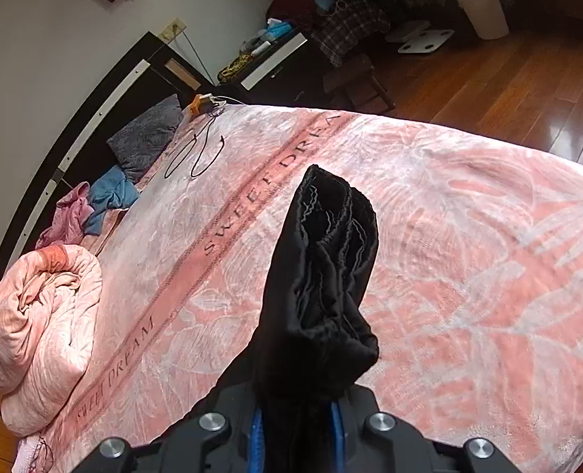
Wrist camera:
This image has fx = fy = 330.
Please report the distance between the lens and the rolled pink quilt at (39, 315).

75.8cm

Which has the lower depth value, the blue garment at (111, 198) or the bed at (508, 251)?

the bed

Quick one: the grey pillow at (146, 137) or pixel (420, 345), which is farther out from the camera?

the grey pillow at (146, 137)

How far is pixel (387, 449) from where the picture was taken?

6.3cm

